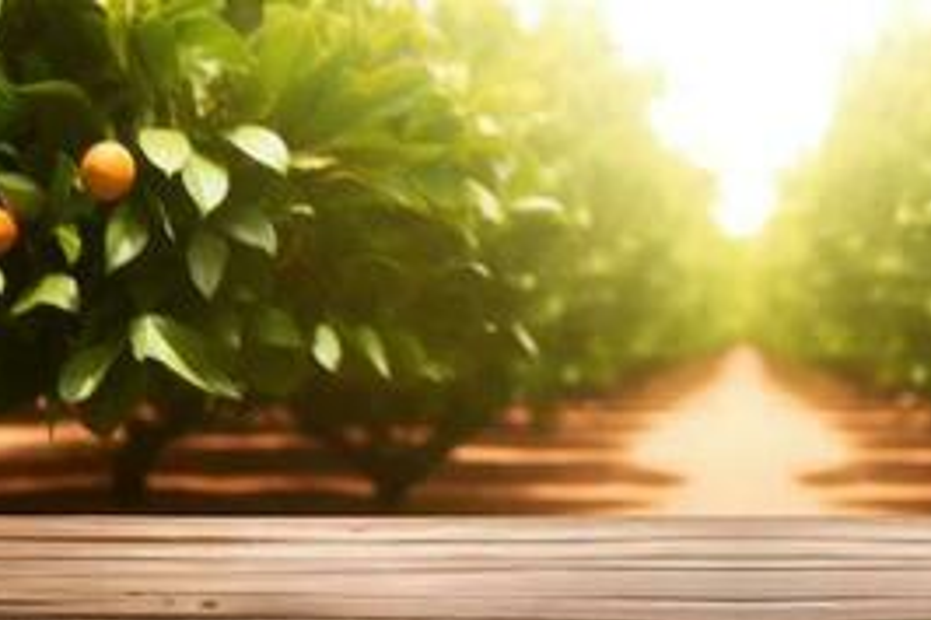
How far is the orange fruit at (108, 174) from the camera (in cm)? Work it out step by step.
Edges: (108, 139), (108, 202)
Actual span ≈ 14.1 cm
Span in pixels = 202 - 139 = 63 px
Focal length ≈ 1900 px
Depth = focal length × actual span / span in pixels = 1900 × 14.1 / 63 = 425.2 cm
